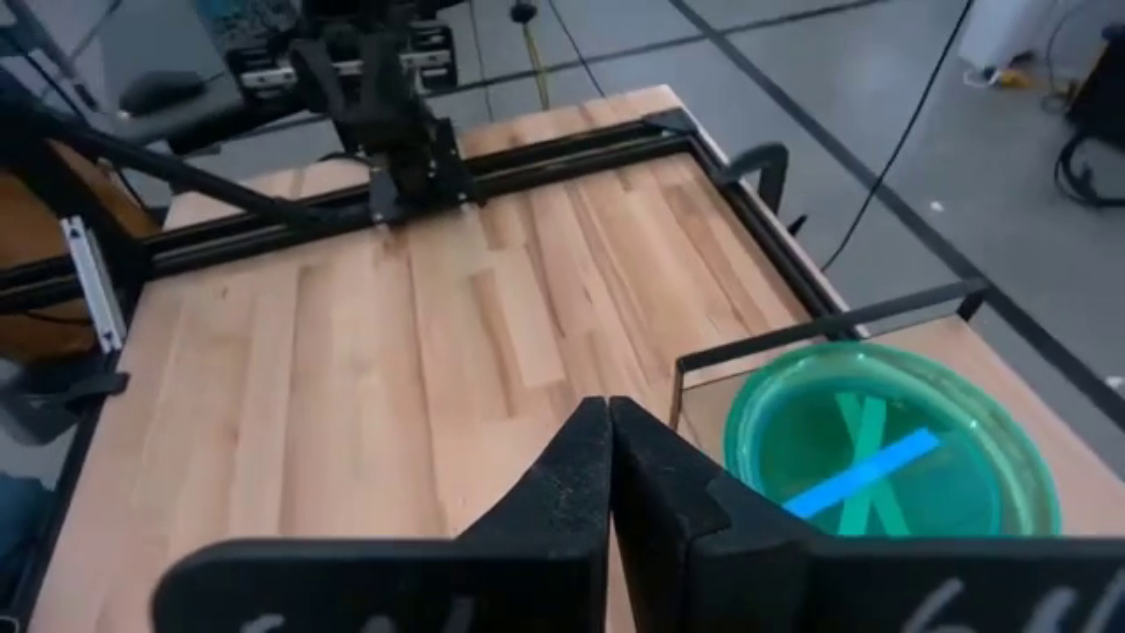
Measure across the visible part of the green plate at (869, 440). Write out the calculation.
Actual span ≈ 15.6 cm
Opposite edges: (725, 439), (1029, 439)
Apparent span = 1029 − 725 = 304 px
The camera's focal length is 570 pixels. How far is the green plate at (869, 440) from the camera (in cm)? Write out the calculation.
Depth = focal length × actual span ÷ apparent span = 570 × 15.6 ÷ 304 = 29.2 cm
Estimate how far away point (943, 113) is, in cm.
219.8
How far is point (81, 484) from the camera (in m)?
0.53
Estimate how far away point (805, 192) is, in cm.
199.6
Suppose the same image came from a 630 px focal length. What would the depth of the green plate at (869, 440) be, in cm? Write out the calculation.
Depth = focal length × actual span ÷ apparent span = 630 × 15.6 ÷ 304 = 32.3 cm
